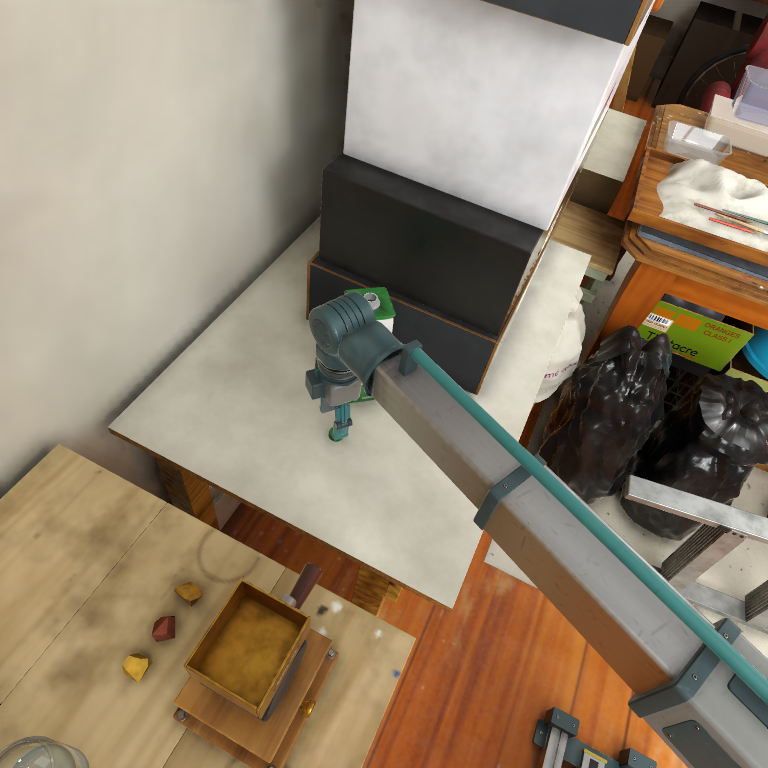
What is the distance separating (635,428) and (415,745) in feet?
3.317

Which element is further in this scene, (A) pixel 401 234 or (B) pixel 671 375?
(B) pixel 671 375

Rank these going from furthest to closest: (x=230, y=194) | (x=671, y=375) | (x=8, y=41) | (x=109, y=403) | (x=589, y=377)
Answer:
(x=671, y=375) → (x=589, y=377) → (x=230, y=194) → (x=109, y=403) → (x=8, y=41)

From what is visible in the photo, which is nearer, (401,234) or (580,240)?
(401,234)

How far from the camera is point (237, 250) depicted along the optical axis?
3.728 feet

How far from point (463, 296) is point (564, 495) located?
0.478m

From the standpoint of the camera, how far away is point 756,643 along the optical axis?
1.673m

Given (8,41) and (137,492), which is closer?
(8,41)

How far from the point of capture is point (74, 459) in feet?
2.769

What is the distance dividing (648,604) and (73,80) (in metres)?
0.832

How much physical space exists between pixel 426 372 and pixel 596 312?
80.07 inches

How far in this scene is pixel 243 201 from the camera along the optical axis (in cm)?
108.1

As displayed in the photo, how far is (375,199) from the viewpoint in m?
0.902

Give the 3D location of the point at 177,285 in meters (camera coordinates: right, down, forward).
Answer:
(-0.365, -0.174, 1.000)

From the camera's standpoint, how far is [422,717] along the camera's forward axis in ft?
4.760

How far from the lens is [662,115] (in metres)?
2.077

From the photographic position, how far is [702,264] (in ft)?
4.969

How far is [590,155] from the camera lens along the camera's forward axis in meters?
1.981

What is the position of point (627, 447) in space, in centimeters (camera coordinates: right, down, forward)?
(69.4, 18.1, 161.2)

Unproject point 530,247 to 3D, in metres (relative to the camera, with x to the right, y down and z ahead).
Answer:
(0.220, -0.205, 0.849)

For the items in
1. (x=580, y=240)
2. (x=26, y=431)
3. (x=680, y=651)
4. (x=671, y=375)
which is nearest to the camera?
(x=680, y=651)

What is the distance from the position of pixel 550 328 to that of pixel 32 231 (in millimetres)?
965

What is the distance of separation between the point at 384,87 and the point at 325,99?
0.428 meters
